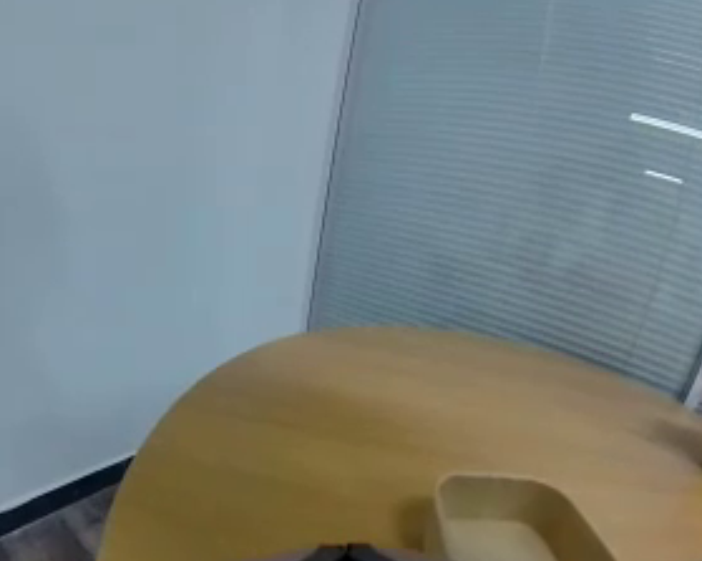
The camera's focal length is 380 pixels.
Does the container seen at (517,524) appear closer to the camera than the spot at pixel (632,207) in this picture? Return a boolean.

True

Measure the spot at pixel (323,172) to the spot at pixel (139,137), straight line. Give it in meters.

0.49 meters.

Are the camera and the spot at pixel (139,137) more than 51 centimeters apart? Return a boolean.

True

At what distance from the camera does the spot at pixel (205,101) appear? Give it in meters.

0.92 meters.

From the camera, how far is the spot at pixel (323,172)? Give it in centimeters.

108 centimeters.

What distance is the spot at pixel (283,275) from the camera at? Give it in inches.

47 inches.

